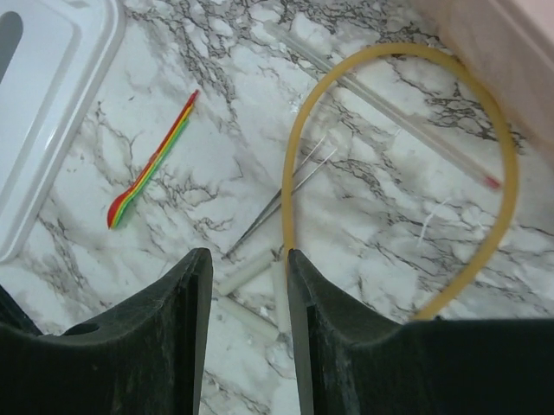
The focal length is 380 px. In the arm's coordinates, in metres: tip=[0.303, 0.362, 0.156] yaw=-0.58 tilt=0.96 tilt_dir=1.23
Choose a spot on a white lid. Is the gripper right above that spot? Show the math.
White lid: pixel (18, 54)
Going straight down, the gripper lands at: (315, 242)
Error right in the picture ~ -0.278 m
Error up in the picture ~ 0.178 m
Picture right, in the arm's axes = (cos(yaw), sin(yaw)) = (cos(-0.58), sin(-0.58)) = (0.836, -0.548)
Picture up, in the arm's axes = (-sin(yaw), cos(yaw)) = (0.548, 0.836)
Move = error right * picture right + error up * picture up = -0.278 * (0.836, -0.548) + 0.178 * (0.548, 0.836) = (-0.135, 0.301) m
New position = tip + move = (0.303, 0.362) + (-0.135, 0.301) = (0.168, 0.663) m
Distance to move = sqrt((-0.135)**2 + 0.301**2) = 0.330 m
Lined up (within 0.02 m)? 0.330 >= 0.02, so no
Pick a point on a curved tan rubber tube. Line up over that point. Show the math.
Curved tan rubber tube: pixel (385, 49)
Going straight down, the gripper lands at: (315, 242)
Error right in the picture ~ 0.053 m
Error up in the picture ~ 0.133 m
Picture right, in the arm's axes = (cos(yaw), sin(yaw)) = (cos(-0.58), sin(-0.58)) = (0.836, -0.548)
Picture up, in the arm's axes = (-sin(yaw), cos(yaw)) = (0.548, 0.836)
Move = error right * picture right + error up * picture up = 0.053 * (0.836, -0.548) + 0.133 * (0.548, 0.836) = (0.117, 0.082) m
New position = tip + move = (0.303, 0.362) + (0.117, 0.082) = (0.420, 0.444) m
Distance to move = sqrt(0.117**2 + 0.082**2) = 0.143 m
Already lined up (within 0.02 m)? 0.143 >= 0.02, so no
